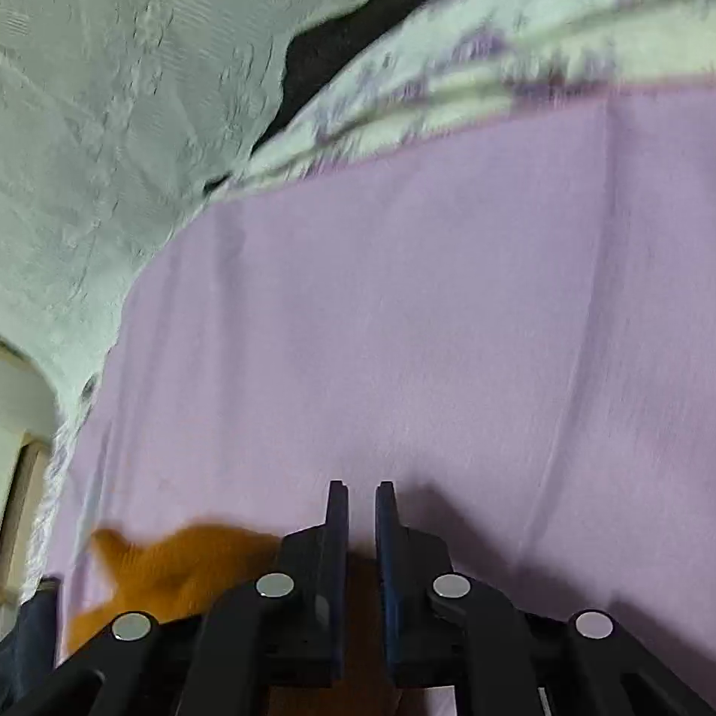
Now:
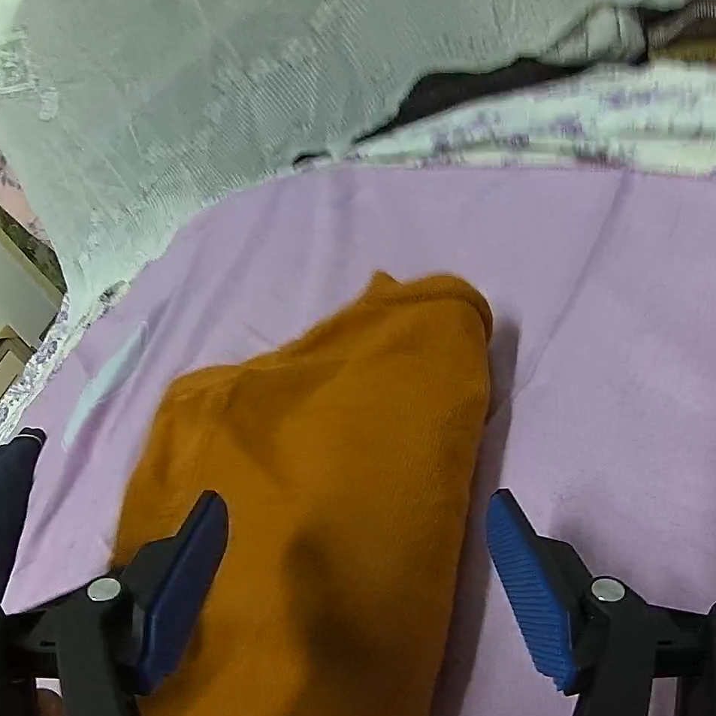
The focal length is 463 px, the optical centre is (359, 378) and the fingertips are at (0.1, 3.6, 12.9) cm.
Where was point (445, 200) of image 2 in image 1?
[337, 227]
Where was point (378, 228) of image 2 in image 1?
[267, 293]
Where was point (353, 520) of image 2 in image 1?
out of view
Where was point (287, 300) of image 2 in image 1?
[191, 427]
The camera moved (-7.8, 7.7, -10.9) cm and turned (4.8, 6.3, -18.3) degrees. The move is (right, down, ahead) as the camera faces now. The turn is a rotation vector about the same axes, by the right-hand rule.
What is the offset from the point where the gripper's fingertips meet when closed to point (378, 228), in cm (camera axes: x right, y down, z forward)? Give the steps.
In image 1: (267, 293)
Lens distortion: small
With the camera's turn undone = (267, 293) rotated by (-4.8, -6.3, 18.3) degrees = (241, 298)
Parallax in x = 241 - 378 = -137 px
Pixels from centre = 241 - 359 = -118 px
Depth = (focal length * move right - pixels from centre * move ahead) / parallax = (463 * (-7.8) - (-118) * (-10.9)) / (-137) = (-3611.4 - 1286.2) / (-137) = -4897.6 / (-137) = 35.7 cm
Right of the camera: about 1.5 cm
Down from the camera: about -12.1 cm
From the fingertips = (right, down, depth) - fingertips = (1.5, -12.1, 35.7) - (0.1, 3.6, 12.9) = (1.4, -15.7, 22.8) cm
Between the fingers? no
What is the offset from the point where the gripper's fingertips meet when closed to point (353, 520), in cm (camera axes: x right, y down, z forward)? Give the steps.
In image 1: out of view, so can't triangulate
Estimated depth: about 14.6 cm
Right of the camera = (x - centre x) * depth / focal length = (353 - 359) * 14.6 / 463 = -0.2 cm
Down from the camera = (y - centre y) * depth / focal length = (520 - 378) * 14.6 / 463 = 4.5 cm
From the fingertips = (right, down, depth) - fingertips = (-0.2, 4.5, 14.6) - (0.1, 3.6, 12.9) = (-0.3, 0.9, 1.7) cm
Between the fingers? maybe
